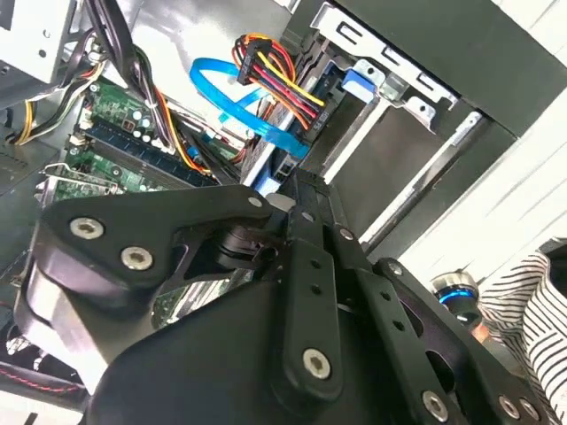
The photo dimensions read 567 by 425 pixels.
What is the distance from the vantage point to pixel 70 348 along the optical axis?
6.7cm

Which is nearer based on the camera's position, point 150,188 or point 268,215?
point 268,215

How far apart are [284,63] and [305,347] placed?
20.5 centimetres

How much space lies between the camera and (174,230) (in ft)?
0.271

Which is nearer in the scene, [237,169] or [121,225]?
[121,225]

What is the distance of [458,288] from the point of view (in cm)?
44.7

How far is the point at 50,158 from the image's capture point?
0.343 m

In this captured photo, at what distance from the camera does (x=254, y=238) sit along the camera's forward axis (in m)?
0.107

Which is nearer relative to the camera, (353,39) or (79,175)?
(353,39)

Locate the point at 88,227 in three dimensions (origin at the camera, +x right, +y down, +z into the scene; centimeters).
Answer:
(-3.9, 0.3, 7.1)

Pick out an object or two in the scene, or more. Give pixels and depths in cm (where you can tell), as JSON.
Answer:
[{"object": "disk", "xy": [354, 84], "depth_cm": 17.5}, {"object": "striped sleeve", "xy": [540, 302]}]

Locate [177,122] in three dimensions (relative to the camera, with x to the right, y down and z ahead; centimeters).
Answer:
(-8.5, -7.2, 28.6)

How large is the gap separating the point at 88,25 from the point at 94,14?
4.1 cm

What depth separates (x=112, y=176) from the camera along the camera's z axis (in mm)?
365

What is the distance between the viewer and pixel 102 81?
31.6cm

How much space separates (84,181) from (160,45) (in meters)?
0.152

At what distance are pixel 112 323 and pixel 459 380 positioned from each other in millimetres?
86

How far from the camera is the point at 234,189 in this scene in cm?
11.2
